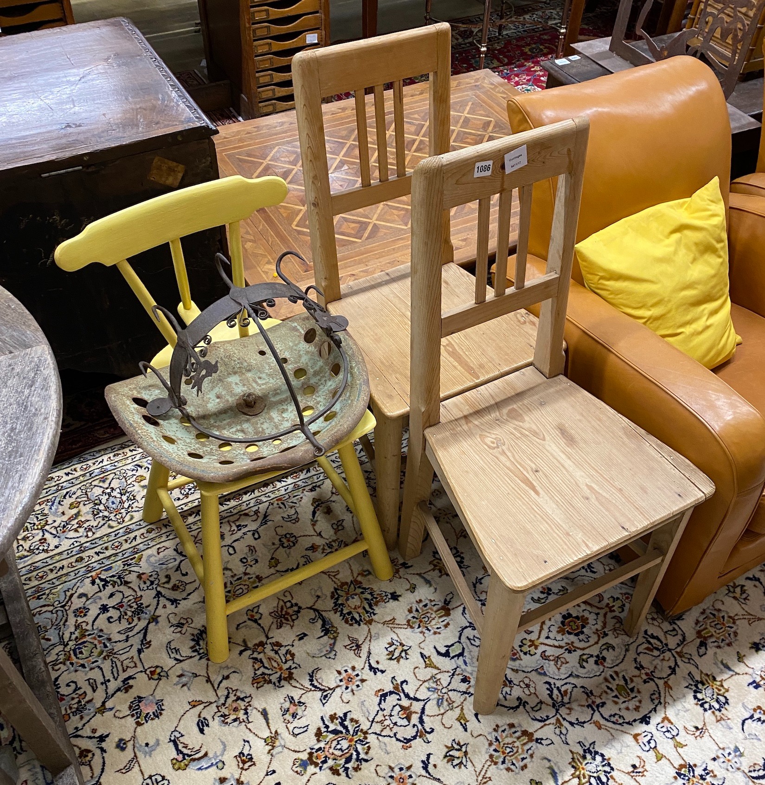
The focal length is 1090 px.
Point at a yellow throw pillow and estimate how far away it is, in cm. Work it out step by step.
Location: (670, 273)
Edge pixels: (629, 217), (731, 356)
Apparent size = sqrt((731 - 629)^2 + (356 - 217)^2) = 172 px
True size: about 32.6 cm
Depth = focal length * true size / apparent size = 1090 * 32.6 / 172 = 206.6 cm
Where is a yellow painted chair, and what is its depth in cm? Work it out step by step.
Location: (161, 232)
Edge pixels: (161, 196), (279, 589)
Apparent size = sqrt((279 - 161)^2 + (589 - 196)^2) = 410 px
True size: about 72.7 cm
Depth = focal length * true size / apparent size = 1090 * 72.7 / 410 = 193.3 cm
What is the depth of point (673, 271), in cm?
205.1
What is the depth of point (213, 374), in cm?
196.2
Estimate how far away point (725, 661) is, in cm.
207.3
